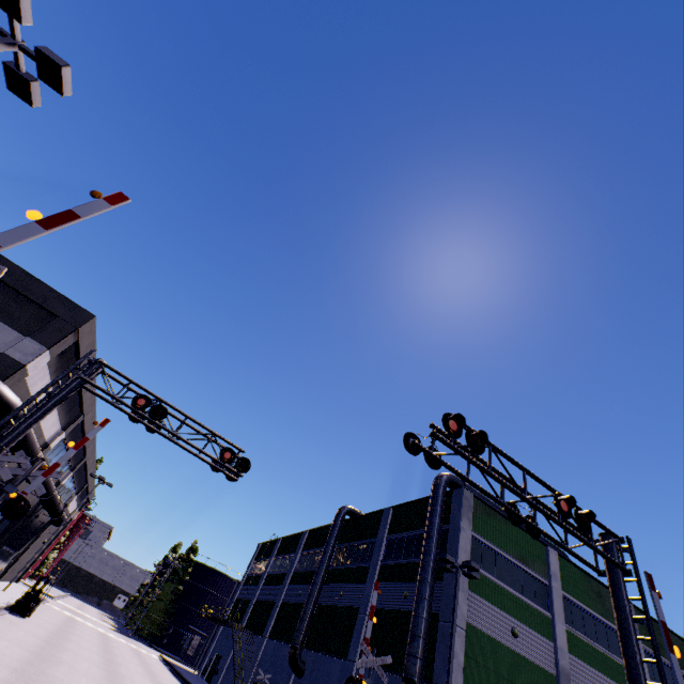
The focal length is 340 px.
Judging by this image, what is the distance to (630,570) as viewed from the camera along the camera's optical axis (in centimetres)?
1016

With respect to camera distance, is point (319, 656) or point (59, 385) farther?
point (319, 656)

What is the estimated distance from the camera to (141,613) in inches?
2143

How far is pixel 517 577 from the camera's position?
71.2ft

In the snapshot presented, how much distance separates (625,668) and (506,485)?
5423 millimetres

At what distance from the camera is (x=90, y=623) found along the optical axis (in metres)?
40.7

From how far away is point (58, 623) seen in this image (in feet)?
92.3

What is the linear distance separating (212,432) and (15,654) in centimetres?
1181

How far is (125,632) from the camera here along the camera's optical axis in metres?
52.7

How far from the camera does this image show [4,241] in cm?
507

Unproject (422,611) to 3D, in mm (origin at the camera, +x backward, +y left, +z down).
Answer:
(-18141, -4280, 14314)

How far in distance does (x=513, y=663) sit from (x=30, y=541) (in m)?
43.0

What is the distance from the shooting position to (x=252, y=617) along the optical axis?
38.2 metres

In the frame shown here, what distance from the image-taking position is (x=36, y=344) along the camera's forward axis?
14.7 meters

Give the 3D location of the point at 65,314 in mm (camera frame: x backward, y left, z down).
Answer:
(-15805, 12767, -1259)

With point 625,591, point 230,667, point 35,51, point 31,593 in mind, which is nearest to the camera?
point 35,51

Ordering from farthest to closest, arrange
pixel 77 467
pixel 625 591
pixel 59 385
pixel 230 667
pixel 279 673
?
pixel 230 667 > pixel 77 467 > pixel 279 673 > pixel 59 385 > pixel 625 591

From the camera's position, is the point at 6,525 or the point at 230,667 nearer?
the point at 6,525

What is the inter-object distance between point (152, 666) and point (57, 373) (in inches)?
1243

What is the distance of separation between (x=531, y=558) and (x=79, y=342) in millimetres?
30019

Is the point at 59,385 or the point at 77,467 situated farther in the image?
the point at 77,467

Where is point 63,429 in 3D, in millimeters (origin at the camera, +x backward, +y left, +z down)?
(-22531, 18342, 5738)

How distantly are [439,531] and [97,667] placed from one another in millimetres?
21165
